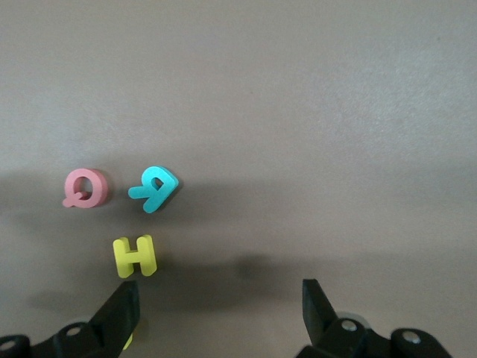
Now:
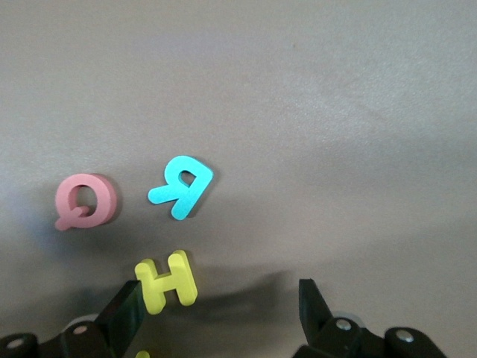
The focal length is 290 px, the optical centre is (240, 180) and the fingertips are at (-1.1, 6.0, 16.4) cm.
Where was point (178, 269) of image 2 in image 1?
[143, 249]
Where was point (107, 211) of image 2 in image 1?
[99, 198]
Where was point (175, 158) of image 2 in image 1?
[150, 167]
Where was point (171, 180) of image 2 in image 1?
[146, 183]
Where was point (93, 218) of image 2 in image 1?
[89, 201]
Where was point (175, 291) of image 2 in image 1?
[139, 264]
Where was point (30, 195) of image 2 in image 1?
[49, 177]
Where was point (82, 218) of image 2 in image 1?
[81, 201]
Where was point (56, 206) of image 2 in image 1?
[64, 189]
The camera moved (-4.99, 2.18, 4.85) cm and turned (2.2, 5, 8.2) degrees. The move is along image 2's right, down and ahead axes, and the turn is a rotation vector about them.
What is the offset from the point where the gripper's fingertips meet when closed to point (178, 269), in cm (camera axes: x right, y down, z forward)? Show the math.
In image 1: (143, 249)
Lens distortion: small
With the camera's turn undone = (143, 249) rotated by (-2.2, -5, -8.2) degrees = (125, 279)
Parallax in x = 125 − 178 = -53 px
Pixels from centre = 125 − 240 = -115 px
Depth = (focal length × move right − pixels from centre × move ahead) ÷ parallax = (290 × (-4.99) − (-115) × 4.85) ÷ (-53) = (-1447.1 − (-557.75)) ÷ (-53) = -889.35 ÷ (-53) = 16.8 cm
Right of the camera = (x − centre x) × depth ÷ focal length = (178 − 240) × 16.8 ÷ 290 = -3.6 cm
Down from the camera = (y − centre y) × depth ÷ focal length = (269 − 180) × 16.8 ÷ 290 = 5.2 cm
Offset = (right, down, depth) − fingertips = (-3.6, 5.2, 16.8) − (-1.1, 6.0, 16.4) = (-2.5, -0.8, 0.4) cm
Between the fingers? maybe
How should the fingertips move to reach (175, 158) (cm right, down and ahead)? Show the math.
In image 1: (150, 167)
Lens distortion: small
With the camera's turn undone = (150, 167) rotated by (-2.2, -5, -8.2) degrees = (121, 193)
Parallax in x = 121 − 175 = -54 px
Pixels from centre = 121 − 240 = -119 px
Depth = (focal length × move right − pixels from centre × move ahead) ÷ parallax = (290 × (-4.99) − (-119) × 4.85) ÷ (-54) = (-1447.1 − (-577.15)) ÷ (-54) = -869.95 ÷ (-54) = 16.1 cm
Right of the camera = (x − centre x) × depth ÷ focal length = (175 − 240) × 16.1 ÷ 290 = -3.6 cm
Down from the camera = (y − centre y) × depth ÷ focal length = (158 − 180) × 16.1 ÷ 290 = -1.2 cm
Offset = (right, down, depth) − fingertips = (-3.6, -1.2, 16.1) − (-1.1, 6.0, 16.4) = (-2.5, -7.2, -0.3) cm
Between the fingers? no
